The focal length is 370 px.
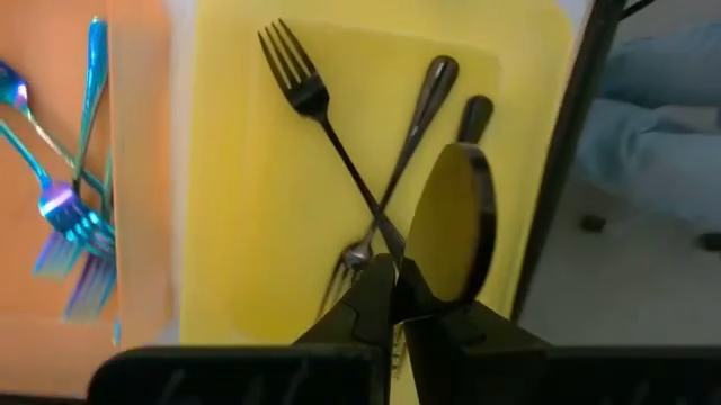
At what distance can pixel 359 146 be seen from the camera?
25.3 cm

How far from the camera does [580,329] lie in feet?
3.678

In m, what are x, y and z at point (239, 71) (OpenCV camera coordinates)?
(-0.083, -0.090, 0.242)

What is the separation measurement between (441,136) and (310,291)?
14.7cm

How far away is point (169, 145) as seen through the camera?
0.251m

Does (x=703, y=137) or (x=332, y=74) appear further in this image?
(x=703, y=137)

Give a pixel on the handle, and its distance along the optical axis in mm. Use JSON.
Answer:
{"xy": [474, 115], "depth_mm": 243}

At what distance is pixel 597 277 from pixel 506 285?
102.2 centimetres

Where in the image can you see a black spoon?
(451, 219)

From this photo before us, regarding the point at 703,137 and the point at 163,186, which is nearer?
the point at 163,186

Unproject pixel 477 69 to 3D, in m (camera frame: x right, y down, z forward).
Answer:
(0.076, -0.092, 0.243)

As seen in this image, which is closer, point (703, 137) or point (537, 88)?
point (537, 88)

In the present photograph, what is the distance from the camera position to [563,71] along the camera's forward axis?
245mm

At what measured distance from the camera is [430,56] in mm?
242

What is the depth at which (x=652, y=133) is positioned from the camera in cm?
57.2

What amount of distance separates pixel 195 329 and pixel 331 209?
0.141 meters

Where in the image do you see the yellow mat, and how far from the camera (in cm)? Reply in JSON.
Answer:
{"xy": [237, 169], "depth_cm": 25.4}

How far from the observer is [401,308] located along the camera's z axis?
9.1 centimetres

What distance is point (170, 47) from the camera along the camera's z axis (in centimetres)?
23.9

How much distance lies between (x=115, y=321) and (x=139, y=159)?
0.128 metres
